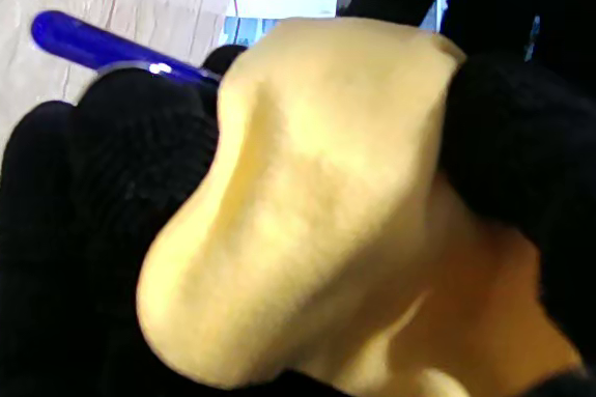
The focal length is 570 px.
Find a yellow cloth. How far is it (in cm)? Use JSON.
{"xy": [329, 274], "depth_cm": 7.3}
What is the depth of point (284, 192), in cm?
7.4
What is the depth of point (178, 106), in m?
0.077
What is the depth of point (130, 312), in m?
0.070
